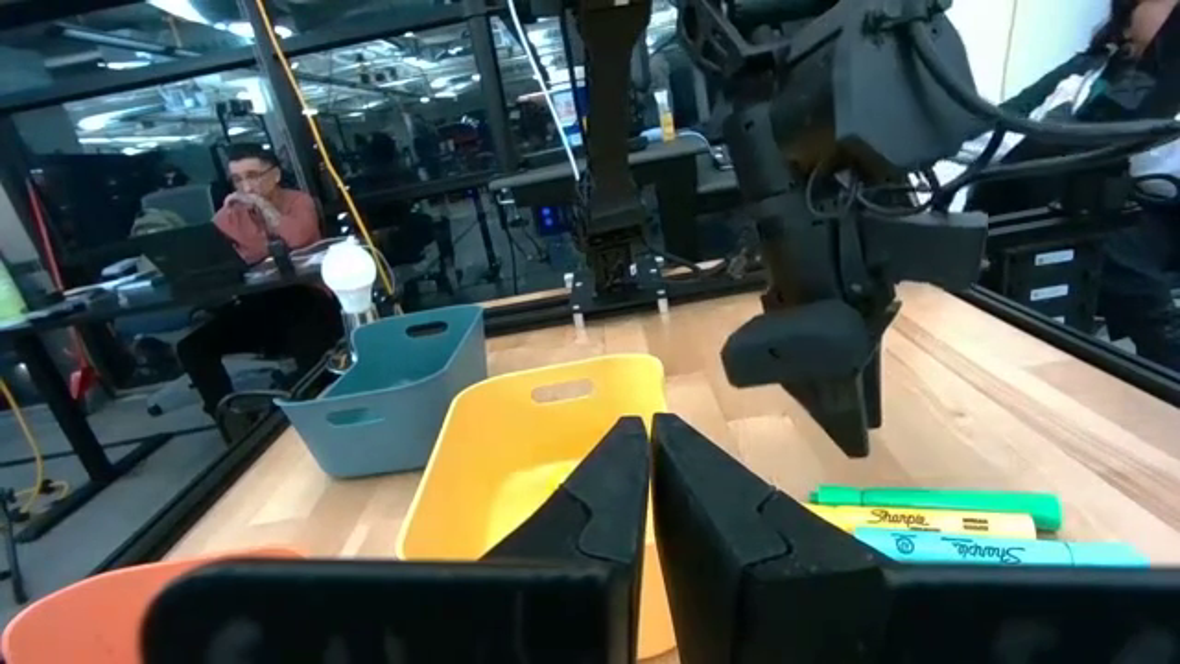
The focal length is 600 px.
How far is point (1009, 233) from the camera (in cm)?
73.8
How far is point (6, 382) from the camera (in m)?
3.007
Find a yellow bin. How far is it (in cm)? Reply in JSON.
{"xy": [530, 417], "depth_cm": 43.9}
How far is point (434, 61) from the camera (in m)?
3.316
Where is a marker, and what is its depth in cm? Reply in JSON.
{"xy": [928, 498], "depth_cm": 32.8}
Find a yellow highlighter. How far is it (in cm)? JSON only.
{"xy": [1014, 526], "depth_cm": 30.1}
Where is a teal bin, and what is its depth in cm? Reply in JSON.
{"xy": [371, 425], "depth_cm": 46.2}
